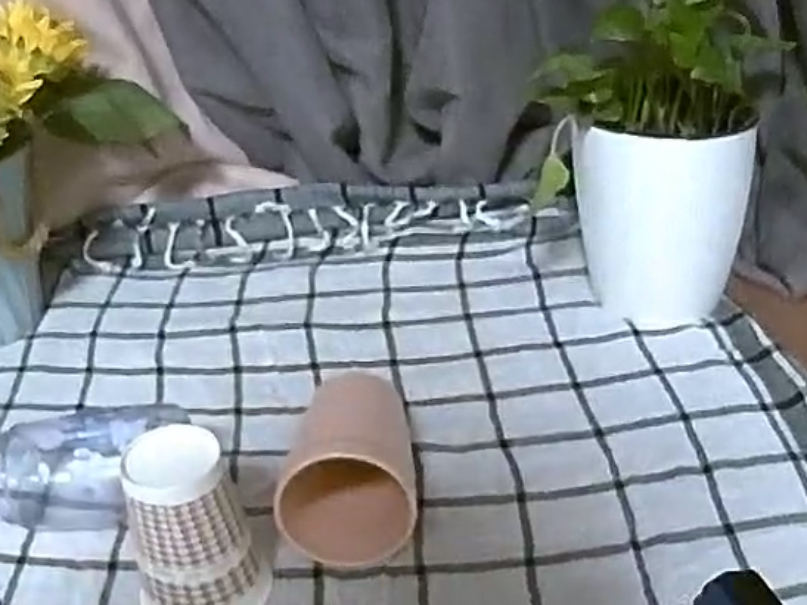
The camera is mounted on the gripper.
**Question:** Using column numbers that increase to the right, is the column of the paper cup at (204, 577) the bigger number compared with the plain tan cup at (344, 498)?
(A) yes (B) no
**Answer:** B

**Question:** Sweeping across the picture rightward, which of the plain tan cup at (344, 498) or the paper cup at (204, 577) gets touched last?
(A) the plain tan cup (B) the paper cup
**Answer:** A

